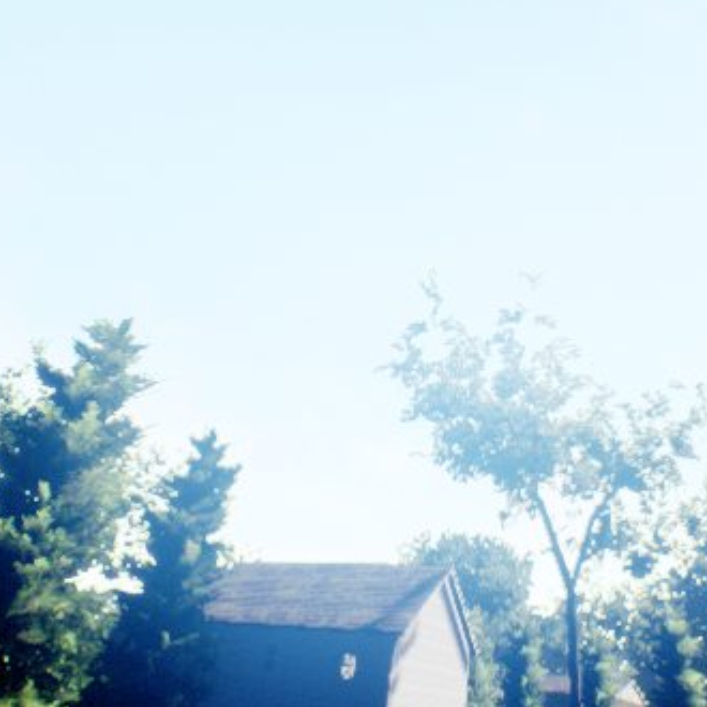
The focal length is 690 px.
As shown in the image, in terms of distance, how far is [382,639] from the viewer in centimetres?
3640

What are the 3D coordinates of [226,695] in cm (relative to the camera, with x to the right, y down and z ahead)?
(-655, 1893, 3987)

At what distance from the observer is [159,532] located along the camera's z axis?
29.4 meters

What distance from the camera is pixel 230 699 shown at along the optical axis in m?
39.6

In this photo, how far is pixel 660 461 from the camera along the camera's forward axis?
35581 millimetres

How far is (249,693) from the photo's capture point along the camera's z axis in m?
39.1

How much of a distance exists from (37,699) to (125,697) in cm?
590

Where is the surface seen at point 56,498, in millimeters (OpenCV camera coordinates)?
(-9092, 4622, 23636)

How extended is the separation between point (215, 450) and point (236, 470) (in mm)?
1371

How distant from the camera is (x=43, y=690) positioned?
20332 millimetres

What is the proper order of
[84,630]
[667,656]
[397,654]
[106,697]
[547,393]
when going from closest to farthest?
[84,630]
[106,697]
[547,393]
[397,654]
[667,656]

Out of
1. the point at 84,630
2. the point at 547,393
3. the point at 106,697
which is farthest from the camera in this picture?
the point at 547,393

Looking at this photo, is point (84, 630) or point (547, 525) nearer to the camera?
point (84, 630)

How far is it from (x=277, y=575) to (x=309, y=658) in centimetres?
868

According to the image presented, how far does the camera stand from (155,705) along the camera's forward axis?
85.4 ft

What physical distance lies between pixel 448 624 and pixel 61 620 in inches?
1011

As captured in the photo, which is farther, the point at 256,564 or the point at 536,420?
the point at 256,564

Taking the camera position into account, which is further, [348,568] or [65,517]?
[348,568]

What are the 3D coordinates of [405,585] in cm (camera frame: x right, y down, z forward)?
(343, 1365, 4033)

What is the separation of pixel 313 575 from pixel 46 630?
25.1 metres

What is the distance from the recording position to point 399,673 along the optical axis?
36053 millimetres

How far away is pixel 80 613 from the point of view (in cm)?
2348

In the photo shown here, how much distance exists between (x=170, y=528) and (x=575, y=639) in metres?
18.8
